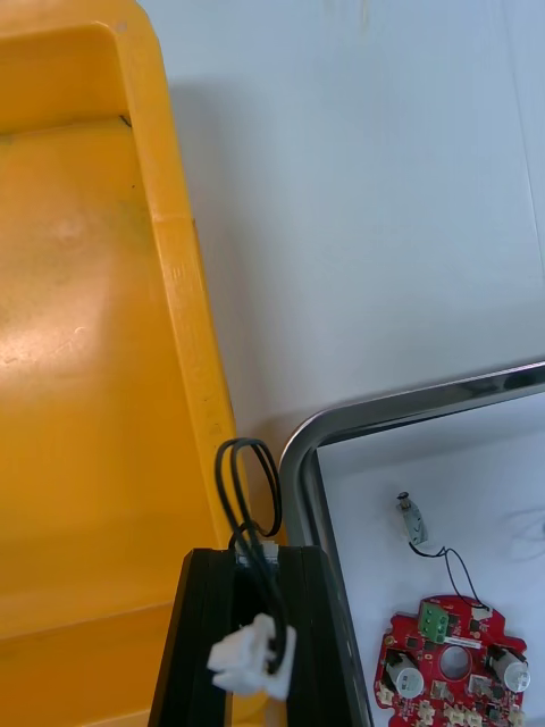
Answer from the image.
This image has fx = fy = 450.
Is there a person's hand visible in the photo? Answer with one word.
No
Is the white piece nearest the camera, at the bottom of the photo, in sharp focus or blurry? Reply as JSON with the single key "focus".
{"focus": "blurry"}
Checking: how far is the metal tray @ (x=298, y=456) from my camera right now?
8.8 inches
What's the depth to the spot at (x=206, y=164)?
9.5 inches
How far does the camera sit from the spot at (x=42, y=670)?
8.8 inches
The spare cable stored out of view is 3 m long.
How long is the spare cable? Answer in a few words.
3 m long
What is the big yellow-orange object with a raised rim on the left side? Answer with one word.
Tray
